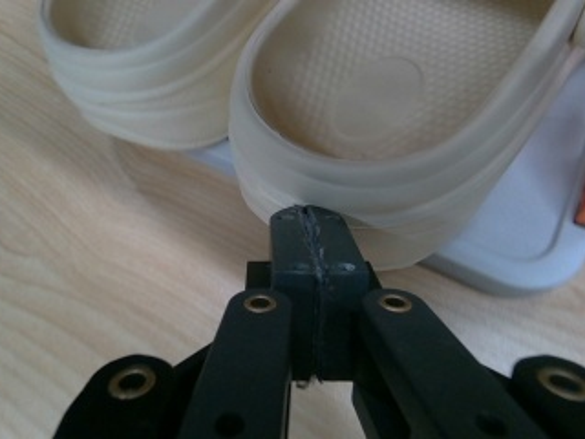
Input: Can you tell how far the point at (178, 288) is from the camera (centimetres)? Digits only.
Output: 15.2
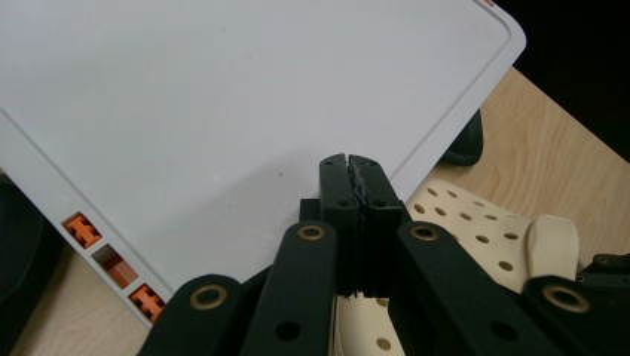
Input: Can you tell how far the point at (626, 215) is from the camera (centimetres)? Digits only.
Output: 40.8
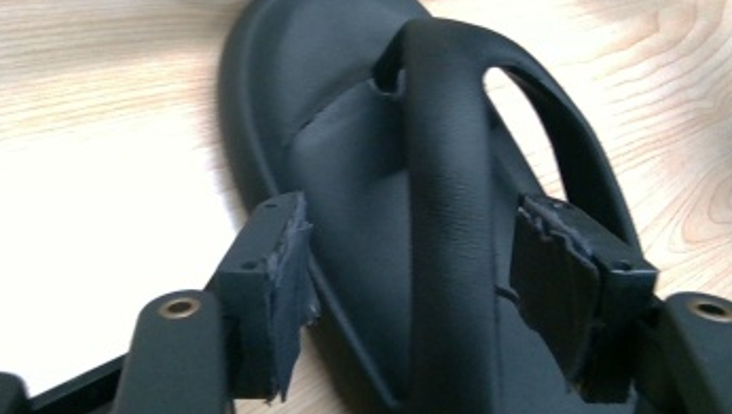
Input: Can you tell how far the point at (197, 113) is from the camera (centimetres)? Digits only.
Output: 17.4
